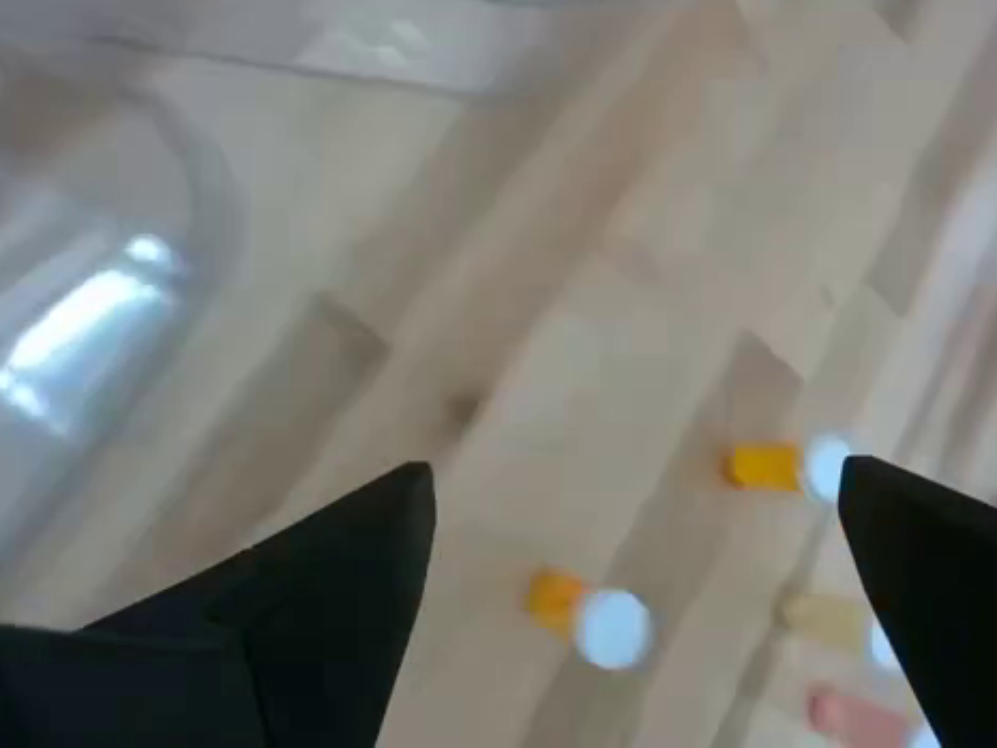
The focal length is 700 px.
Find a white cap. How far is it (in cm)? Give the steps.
Pixel: (609, 629)
Edges: (613, 590), (613, 669)
Span in pixels = 669 - 590 = 79 px
True span ~ 2.6 cm
Distance = focal length * true span / span in pixels = 700 * 2.6 / 79 = 23.0 cm
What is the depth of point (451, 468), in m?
0.284
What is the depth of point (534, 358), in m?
0.304
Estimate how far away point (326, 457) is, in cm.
26.4
